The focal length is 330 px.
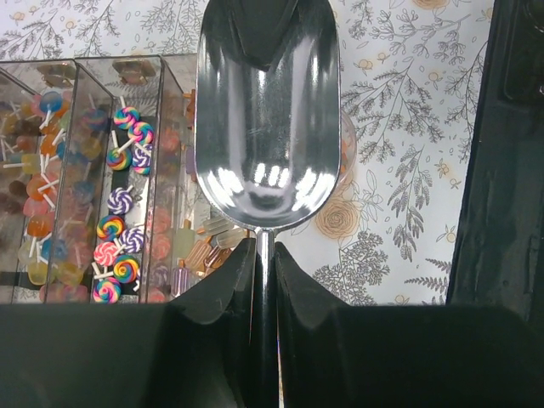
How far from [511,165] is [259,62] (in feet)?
0.94

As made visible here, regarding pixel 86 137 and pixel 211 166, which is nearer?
pixel 211 166

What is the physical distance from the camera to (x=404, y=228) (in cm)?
30.3

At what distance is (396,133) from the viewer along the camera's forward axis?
1.053 ft

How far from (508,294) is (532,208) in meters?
0.08

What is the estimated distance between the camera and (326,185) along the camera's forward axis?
0.13 metres

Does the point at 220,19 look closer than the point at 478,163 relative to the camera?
Yes

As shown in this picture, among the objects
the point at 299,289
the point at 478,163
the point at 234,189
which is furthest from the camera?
the point at 478,163

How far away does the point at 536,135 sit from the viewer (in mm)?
308

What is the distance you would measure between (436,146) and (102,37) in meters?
0.38

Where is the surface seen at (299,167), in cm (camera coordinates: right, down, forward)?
(1.4, -1.6, 13.3)

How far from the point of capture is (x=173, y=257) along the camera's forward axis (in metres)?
0.31

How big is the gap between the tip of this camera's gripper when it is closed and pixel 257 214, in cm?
2.4

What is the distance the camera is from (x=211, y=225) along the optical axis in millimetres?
314

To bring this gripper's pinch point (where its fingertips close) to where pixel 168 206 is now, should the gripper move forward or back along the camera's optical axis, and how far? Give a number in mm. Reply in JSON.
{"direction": "forward", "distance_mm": 165}

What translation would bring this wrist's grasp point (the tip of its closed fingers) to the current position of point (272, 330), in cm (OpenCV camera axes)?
(0.4, 2.2, -4.2)

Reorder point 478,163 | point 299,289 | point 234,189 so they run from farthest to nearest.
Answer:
point 478,163
point 234,189
point 299,289

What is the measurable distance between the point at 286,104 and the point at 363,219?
0.20 meters

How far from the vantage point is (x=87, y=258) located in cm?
31.7

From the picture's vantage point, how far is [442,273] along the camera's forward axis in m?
0.29

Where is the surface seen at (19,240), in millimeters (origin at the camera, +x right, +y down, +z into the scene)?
(-247, 34, 330)

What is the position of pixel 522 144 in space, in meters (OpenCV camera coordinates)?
(0.240, -0.059, 0.308)

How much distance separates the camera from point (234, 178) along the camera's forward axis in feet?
0.44

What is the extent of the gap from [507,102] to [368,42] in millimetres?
146

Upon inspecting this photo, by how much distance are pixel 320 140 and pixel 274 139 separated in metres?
0.02

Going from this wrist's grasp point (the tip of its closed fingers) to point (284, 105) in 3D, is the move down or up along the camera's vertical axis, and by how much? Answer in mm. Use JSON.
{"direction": "up", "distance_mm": 59}
